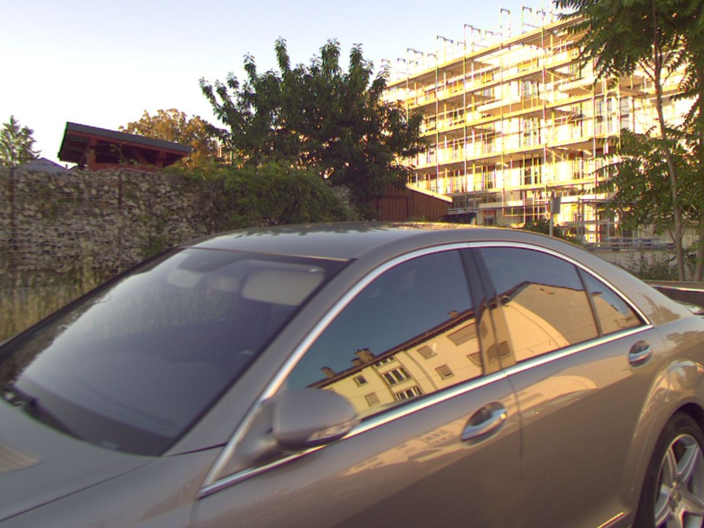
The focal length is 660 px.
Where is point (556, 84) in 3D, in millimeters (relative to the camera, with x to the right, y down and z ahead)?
(11722, -9964, 37823)

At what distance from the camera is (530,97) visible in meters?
37.4

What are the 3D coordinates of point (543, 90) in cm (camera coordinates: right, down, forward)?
(1119, -978, 3861)

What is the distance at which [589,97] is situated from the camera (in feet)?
108

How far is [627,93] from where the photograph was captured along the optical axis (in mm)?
30683

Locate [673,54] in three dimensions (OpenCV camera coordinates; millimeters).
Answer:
(4896, -3071, 10052)

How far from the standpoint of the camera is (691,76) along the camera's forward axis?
1158 cm

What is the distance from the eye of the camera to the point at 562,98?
33.6 metres

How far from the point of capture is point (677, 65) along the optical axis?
1027 centimetres

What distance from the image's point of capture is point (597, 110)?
35571 mm

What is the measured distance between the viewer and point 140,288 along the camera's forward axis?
2756mm

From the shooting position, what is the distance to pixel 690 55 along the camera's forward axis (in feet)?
32.2
